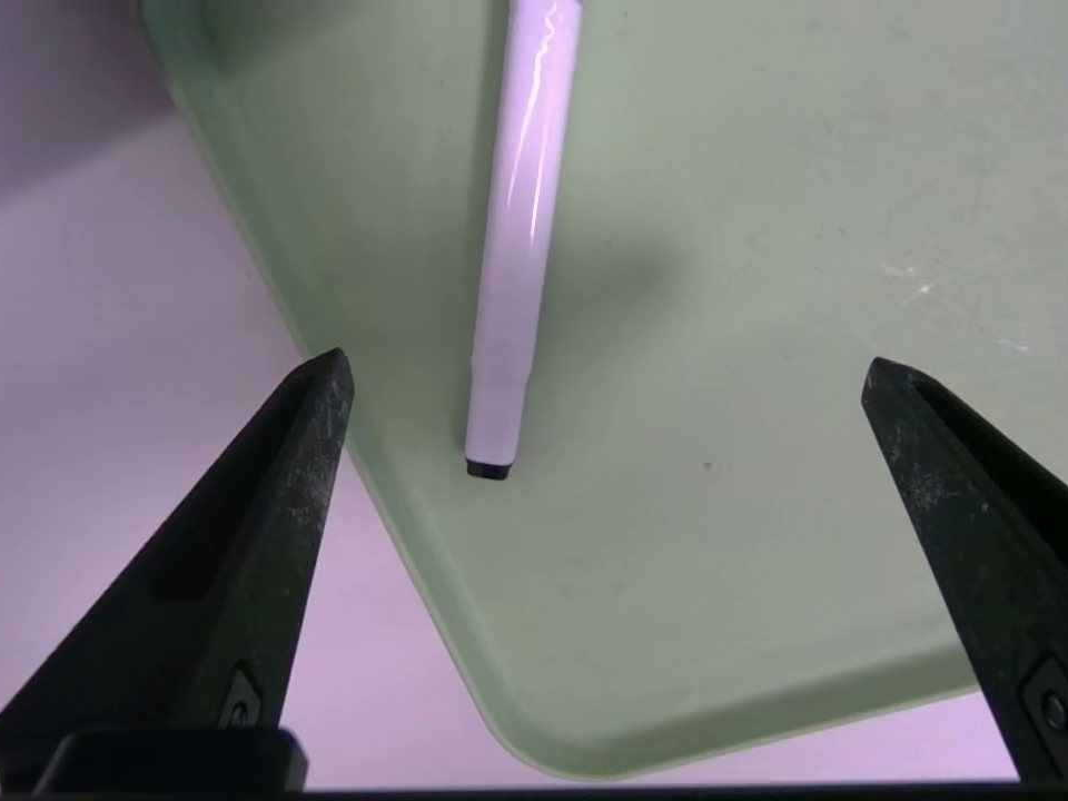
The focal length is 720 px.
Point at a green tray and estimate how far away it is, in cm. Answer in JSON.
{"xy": [935, 185], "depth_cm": 17.5}
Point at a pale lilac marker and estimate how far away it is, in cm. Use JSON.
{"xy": [549, 85], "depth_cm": 16.2}
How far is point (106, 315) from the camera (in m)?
0.204
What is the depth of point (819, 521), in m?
0.204
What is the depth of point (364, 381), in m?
0.202
